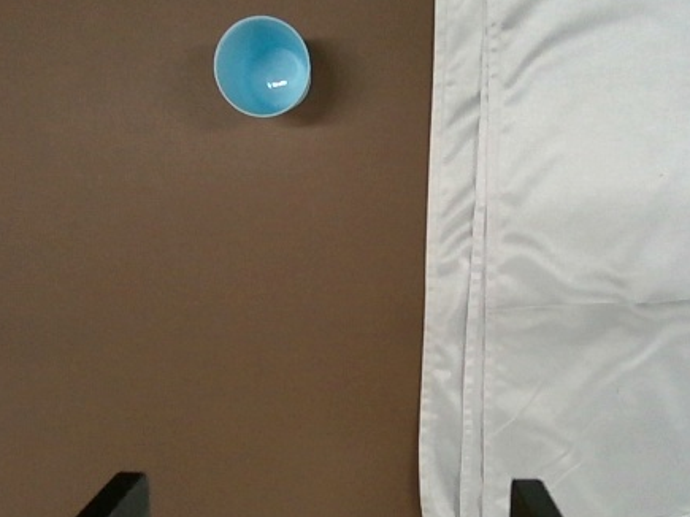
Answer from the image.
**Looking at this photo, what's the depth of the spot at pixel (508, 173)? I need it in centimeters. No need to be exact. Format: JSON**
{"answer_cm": 57}

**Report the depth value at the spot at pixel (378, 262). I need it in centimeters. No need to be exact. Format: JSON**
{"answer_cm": 59}

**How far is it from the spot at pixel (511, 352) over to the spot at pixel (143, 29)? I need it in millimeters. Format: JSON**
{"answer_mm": 461}

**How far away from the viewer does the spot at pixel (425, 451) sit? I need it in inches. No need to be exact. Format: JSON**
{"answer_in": 24}

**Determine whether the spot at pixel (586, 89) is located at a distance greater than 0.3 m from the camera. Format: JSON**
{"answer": true}

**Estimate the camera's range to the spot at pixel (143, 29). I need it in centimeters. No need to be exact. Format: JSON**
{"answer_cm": 57}

